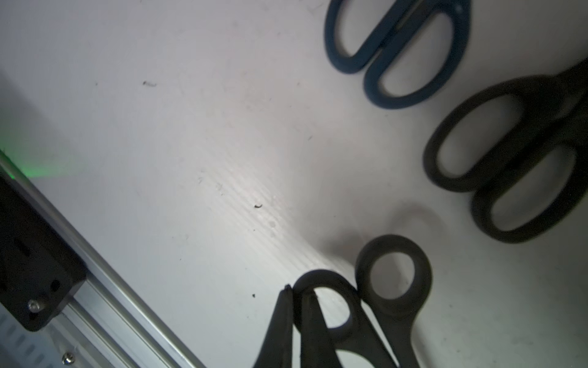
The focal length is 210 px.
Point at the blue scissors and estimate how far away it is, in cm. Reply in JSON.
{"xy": [407, 16], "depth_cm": 9.6}
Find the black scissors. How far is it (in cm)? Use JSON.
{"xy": [354, 338], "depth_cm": 9.1}
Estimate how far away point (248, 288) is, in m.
0.136
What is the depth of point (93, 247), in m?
0.150
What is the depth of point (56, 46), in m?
0.128
